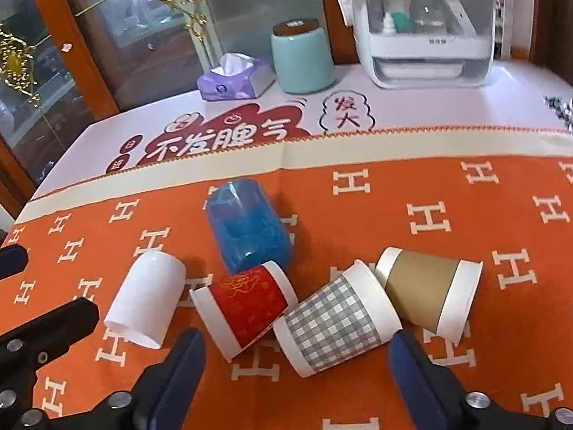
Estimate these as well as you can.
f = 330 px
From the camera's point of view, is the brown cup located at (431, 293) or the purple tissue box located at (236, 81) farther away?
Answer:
the purple tissue box
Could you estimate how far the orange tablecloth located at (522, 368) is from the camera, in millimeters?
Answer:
235 millimeters
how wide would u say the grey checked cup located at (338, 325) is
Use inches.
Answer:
2.4 inches
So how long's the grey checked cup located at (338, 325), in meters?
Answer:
0.090 meters
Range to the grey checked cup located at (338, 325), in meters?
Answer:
0.238 meters
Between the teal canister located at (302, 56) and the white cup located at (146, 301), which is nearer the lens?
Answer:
the white cup
